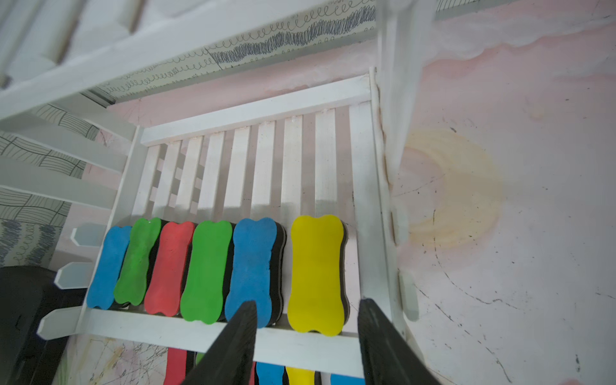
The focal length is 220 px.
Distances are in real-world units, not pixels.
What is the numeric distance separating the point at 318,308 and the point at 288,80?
382mm

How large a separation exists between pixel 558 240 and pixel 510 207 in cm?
4.8

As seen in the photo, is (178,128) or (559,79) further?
(559,79)

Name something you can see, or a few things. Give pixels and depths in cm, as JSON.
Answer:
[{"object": "yellow eraser", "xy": [316, 267], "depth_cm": 14.5}]

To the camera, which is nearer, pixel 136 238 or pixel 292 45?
pixel 136 238

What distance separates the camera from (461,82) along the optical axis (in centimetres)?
30.9

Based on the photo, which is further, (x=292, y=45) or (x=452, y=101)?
(x=292, y=45)

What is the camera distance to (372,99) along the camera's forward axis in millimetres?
177

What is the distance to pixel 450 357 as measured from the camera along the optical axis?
225 millimetres

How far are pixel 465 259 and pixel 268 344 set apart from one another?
0.760 ft

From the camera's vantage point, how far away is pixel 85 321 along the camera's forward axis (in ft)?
0.67

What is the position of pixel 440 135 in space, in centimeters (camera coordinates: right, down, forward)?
(18.6, -6.8, 29.6)

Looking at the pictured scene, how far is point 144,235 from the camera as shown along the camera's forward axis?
0.662 feet

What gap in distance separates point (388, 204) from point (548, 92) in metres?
0.30

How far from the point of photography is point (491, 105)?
0.940ft

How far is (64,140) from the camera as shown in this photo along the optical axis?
0.20m

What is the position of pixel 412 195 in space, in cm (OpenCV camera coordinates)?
(14.2, 0.8, 28.4)

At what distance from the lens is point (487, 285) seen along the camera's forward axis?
0.23m
